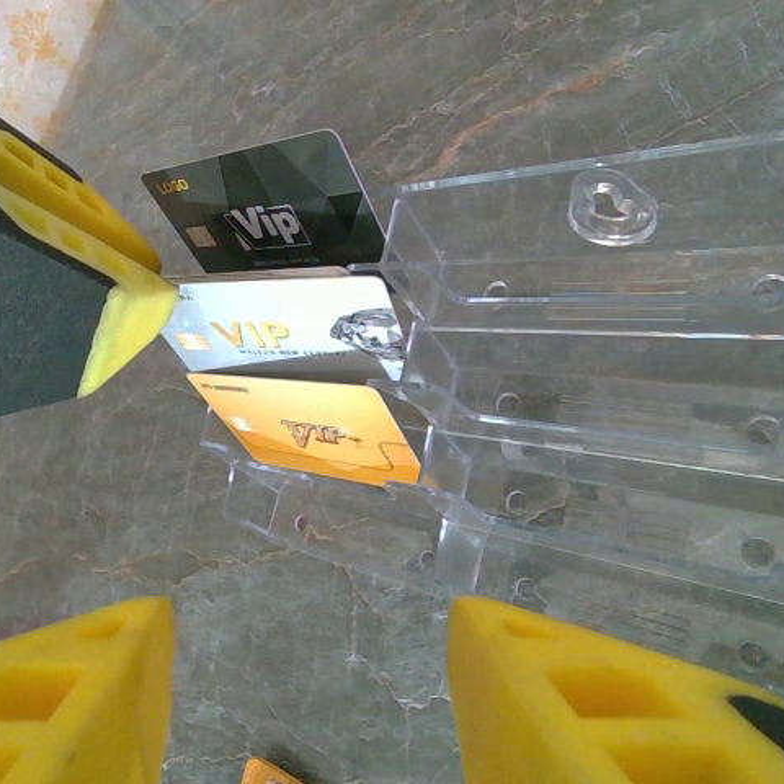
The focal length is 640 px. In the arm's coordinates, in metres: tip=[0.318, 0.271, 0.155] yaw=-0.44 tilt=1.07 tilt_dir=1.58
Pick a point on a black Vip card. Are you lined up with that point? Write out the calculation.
Black Vip card: at (280, 204)
Where the gripper would land if it went straight down: (594, 662)
Gap right in the image ≈ -0.038 m
Gap up in the image ≈ 0.123 m
Image right, in the arm's axes = (cos(yaw), sin(yaw)) = (cos(-0.44), sin(-0.44)) = (0.905, -0.426)
Image up, in the arm's axes = (-sin(yaw), cos(yaw)) = (0.426, 0.905)
Move = gap right · image right + gap up · image up = -0.038 · (0.905, -0.426) + 0.123 · (0.426, 0.905) = (0.018, 0.128) m
Goal = tip + move = (0.318, 0.271) + (0.018, 0.128) = (0.336, 0.399) m
Length of the move = √(0.018² + 0.128²) = 0.129 m
Lined up (within 0.02 m)? 0.129 ≥ 0.02, so no
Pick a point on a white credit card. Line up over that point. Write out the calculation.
White credit card: at (312, 327)
Where the gripper would land if it went straight down: (594, 662)
Gap right in the image ≈ -0.039 m
Gap up in the image ≈ 0.089 m
Image right, in the arm's axes = (cos(yaw), sin(yaw)) = (cos(-0.44), sin(-0.44)) = (0.905, -0.426)
Image up, in the arm's axes = (-sin(yaw), cos(yaw)) = (0.426, 0.905)
Move = gap right · image right + gap up · image up = -0.039 · (0.905, -0.426) + 0.089 · (0.426, 0.905) = (0.003, 0.097) m
Goal = tip + move = (0.318, 0.271) + (0.003, 0.097) = (0.321, 0.368) m
Length of the move = √(0.003² + 0.097²) = 0.097 m
Lined up already (within 0.02 m)? 0.097 ≥ 0.02, so no
